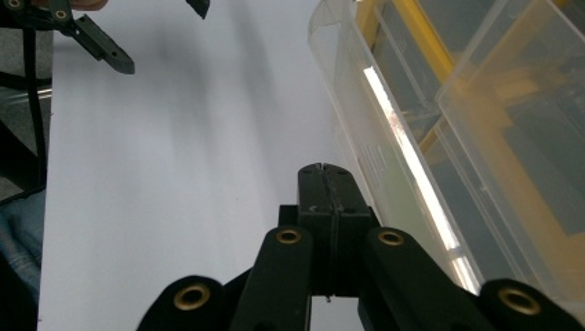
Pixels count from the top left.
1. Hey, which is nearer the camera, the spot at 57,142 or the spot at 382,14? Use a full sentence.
Of the spot at 57,142 and the spot at 382,14, nearest the camera position is the spot at 382,14.
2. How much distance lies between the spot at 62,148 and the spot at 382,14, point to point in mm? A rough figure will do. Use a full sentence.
The direct distance between the spot at 62,148 and the spot at 382,14 works out to 320 mm.
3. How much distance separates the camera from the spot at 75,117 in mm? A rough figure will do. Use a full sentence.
From the lens, the spot at 75,117 is about 307 mm away.
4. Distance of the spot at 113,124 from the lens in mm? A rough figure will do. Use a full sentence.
In this image, the depth of the spot at 113,124 is roughly 305 mm.
